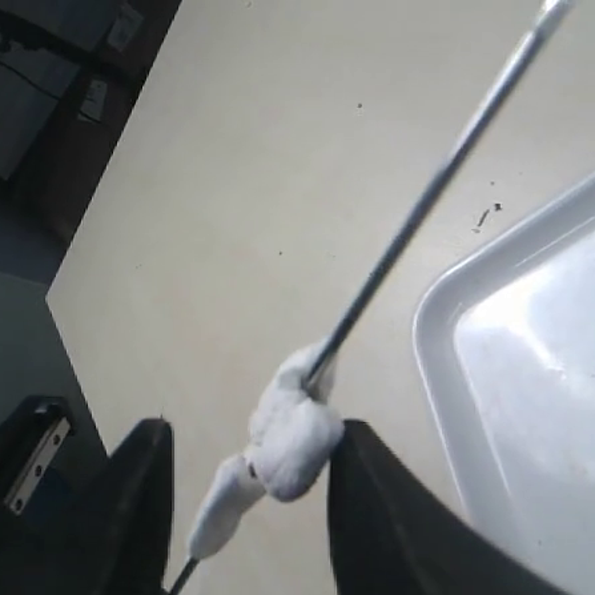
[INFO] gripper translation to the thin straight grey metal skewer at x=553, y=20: 5.4 inches to the right, 3.2 inches up, 8.6 inches forward
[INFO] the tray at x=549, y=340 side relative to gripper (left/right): right
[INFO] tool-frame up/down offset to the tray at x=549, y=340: 1.4 inches down
